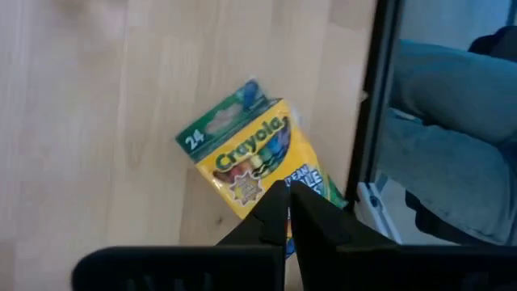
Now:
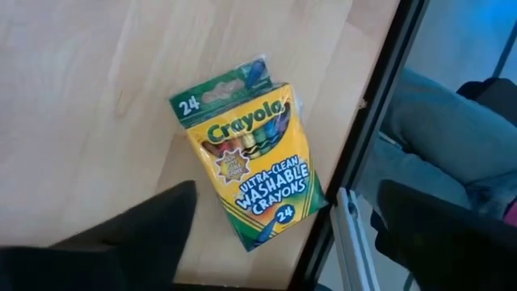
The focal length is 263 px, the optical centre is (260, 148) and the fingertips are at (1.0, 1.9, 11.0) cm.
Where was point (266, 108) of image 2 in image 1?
[265, 127]
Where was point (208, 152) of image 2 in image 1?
[220, 181]
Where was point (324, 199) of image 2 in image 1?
[343, 199]
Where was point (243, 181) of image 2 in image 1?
[259, 200]
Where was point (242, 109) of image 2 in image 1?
[243, 133]
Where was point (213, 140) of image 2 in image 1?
[223, 168]
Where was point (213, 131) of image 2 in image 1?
[221, 160]
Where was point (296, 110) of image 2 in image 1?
[295, 121]
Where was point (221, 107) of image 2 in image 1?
[224, 134]
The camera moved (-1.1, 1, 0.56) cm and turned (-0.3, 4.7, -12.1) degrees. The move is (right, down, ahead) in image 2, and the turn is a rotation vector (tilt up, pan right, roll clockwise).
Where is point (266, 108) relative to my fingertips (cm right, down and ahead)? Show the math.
In image 1: (265, 127)
Lens distortion: small
Without the rotation = (265, 127) rotated by (0.3, -4.7, 12.1) degrees = (248, 125)
Disparity in x = 248 - 266 = -18 px
Pixels from centre = 248 - 260 = -12 px
Depth = (focal length * move right - pixels from centre * move ahead) / disparity = (263 * (-1.1) - (-12) * 0.56) / (-18) = (-289.3 - (-6.72)) / (-18) = -282.58 / (-18) = 15.7 cm
Right of the camera = (x - centre x) * depth / focal length = (266 - 260) * 15.7 / 263 = 0.4 cm
Down from the camera = (y - centre y) * depth / focal length = (108 - 148) * 15.7 / 263 = -2.4 cm
From the fingertips = (right, down, depth) - fingertips = (0.4, -2.4, 15.7) - (1.0, 1.9, 11.0) = (-0.6, -4.3, 4.7) cm
Is that point where the fingertips would close? no
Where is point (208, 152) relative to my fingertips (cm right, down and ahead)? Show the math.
In image 1: (220, 181)
Lens distortion: small
Without the rotation = (220, 181) rotated by (0.3, -4.7, 12.1) degrees = (192, 169)
Disparity in y = 169 - 152 = 17 px
Pixels from centre = 169 - 148 = 21 px
Depth = (focal length * move down - pixels from centre * move ahead) / disparity = (263 * 1 - 21 * 0.56) / 17 = (263 - 11.76) / 17 = 251.24 / 17 = 14.8 cm
Right of the camera = (x - centre x) * depth / focal length = (208 - 260) * 14.8 / 263 = -2.9 cm
Down from the camera = (y - centre y) * depth / focal length = (152 - 148) * 14.8 / 263 = 0.2 cm
From the fingertips = (right, down, depth) - fingertips = (-2.9, 0.2, 14.8) - (1.0, 1.9, 11.0) = (-3.9, -1.7, 3.8) cm
Is that point where the fingertips would close? no
